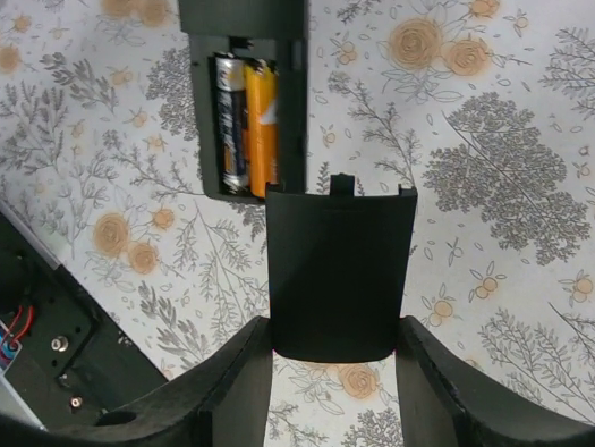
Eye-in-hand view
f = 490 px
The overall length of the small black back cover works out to 5.5 centimeters.
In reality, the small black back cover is 3.8 centimeters wide.
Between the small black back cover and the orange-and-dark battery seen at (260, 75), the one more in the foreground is the small black back cover.
